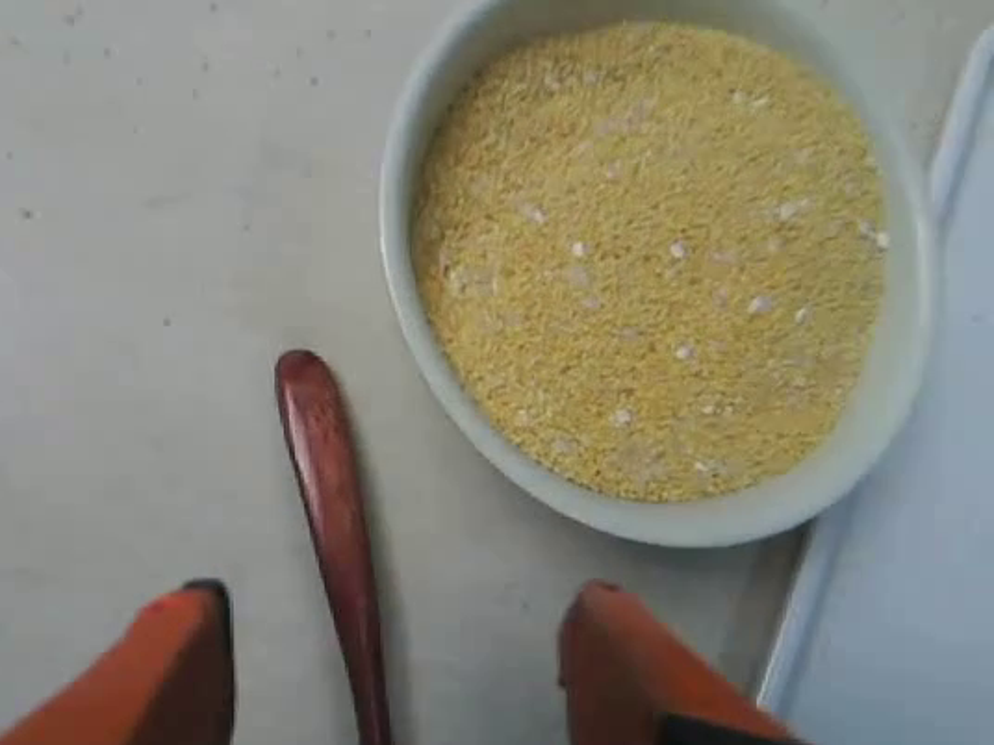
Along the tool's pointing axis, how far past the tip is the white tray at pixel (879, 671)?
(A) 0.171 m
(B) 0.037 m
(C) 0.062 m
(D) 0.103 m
D
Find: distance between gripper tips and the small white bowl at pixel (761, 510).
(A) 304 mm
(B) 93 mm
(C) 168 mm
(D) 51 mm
B
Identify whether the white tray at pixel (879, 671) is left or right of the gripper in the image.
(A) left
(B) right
B
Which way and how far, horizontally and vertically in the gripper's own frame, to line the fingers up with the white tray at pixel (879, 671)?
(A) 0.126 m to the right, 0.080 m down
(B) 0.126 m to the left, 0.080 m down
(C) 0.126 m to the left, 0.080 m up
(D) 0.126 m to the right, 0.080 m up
A
